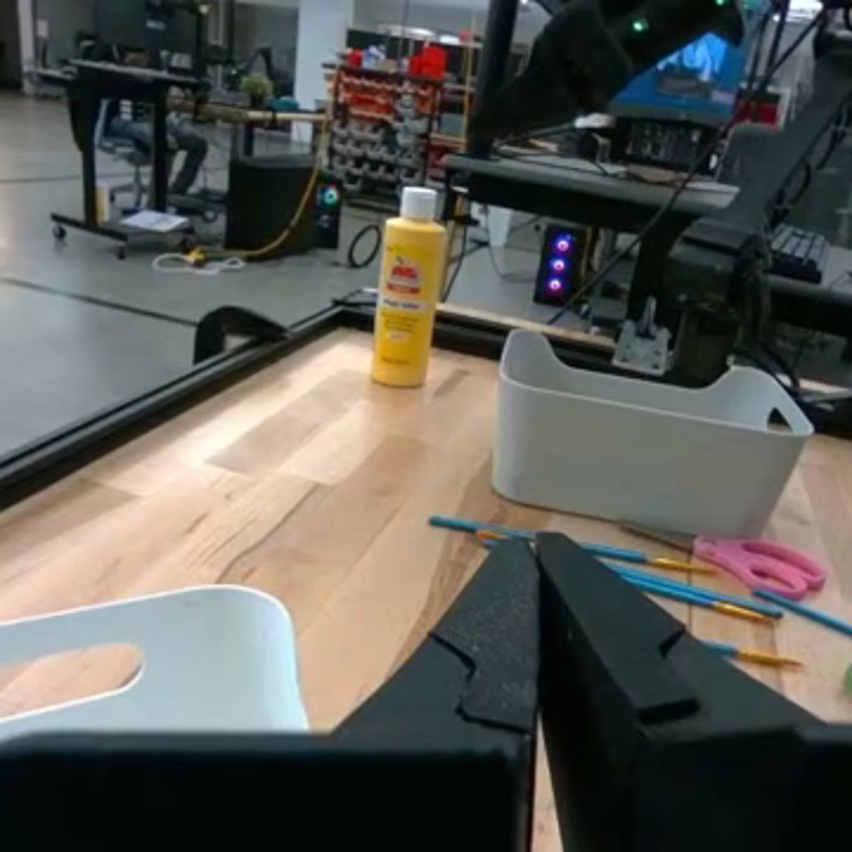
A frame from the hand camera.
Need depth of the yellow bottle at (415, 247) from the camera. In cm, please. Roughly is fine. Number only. 61
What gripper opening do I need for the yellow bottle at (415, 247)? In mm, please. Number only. 49
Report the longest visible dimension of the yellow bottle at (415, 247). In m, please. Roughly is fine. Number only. 0.16
